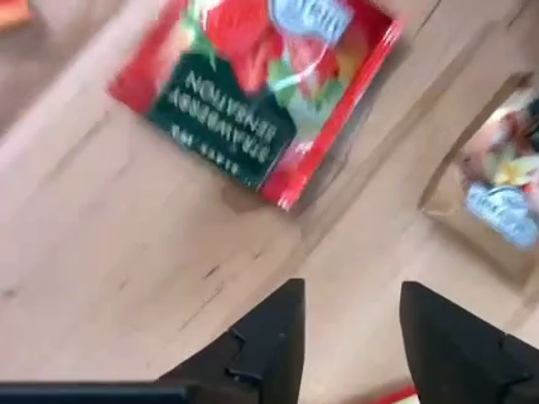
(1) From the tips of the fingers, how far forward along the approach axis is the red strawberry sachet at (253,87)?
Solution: About 0.041 m, forward only.
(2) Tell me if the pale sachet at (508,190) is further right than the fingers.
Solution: Yes.
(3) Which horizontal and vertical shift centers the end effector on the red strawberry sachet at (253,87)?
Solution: Move 0.033 m left and 0.054 m up to align with the red strawberry sachet at (253,87).
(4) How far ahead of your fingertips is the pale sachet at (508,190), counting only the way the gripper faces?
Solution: Around 0.054 m forward.
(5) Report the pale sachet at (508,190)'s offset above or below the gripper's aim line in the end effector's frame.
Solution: Just 0.017 m up.
